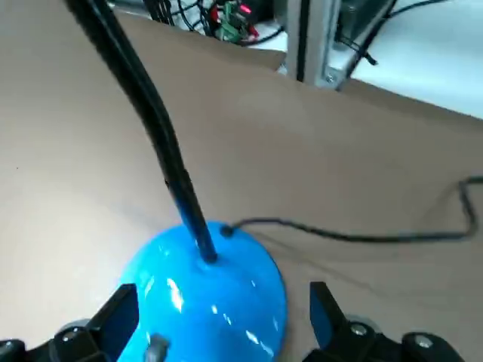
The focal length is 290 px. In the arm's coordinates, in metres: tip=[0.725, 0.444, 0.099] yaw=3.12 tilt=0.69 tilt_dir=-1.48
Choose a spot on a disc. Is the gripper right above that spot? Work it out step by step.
Disc: at (207, 292)
Going straight down, the gripper lands at: (241, 308)
Error right in the picture ≈ -0.024 m
Error up in the picture ≈ 0.010 m
Picture right, in the arm's axes = (cos(yaw), sin(yaw)) = (cos(3.12), sin(3.12)) = (-1.000, 0.022)
Picture up, in the arm's axes = (-sin(yaw), cos(yaw)) = (-0.022, -1.000)
Move = error right * picture right + error up * picture up = -0.024 * (-1.000, 0.022) + 0.010 * (-0.022, -1.000) = (0.024, -0.011) m
New position = tip + move = (0.725, 0.444) + (0.024, -0.011) = (0.749, 0.433) m
Length of the move = sqrt(0.024^2 + (-0.011)^2) = 0.026 m
Lined up (within 0.02 m)? 0.026 >= 0.02, so no
